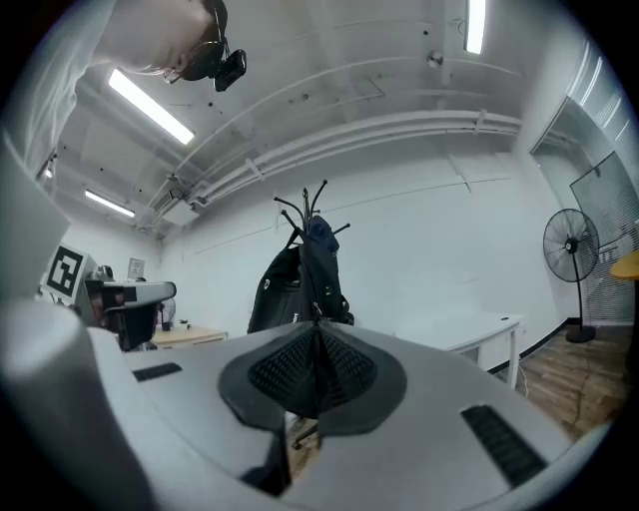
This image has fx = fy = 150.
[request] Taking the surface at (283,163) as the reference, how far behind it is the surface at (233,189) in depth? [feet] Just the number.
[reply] 0.9
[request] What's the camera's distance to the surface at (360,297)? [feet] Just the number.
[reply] 4.6
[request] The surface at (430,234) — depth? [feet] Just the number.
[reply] 4.4
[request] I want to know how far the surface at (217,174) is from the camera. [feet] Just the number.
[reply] 7.1
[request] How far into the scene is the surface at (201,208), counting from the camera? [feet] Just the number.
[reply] 8.1
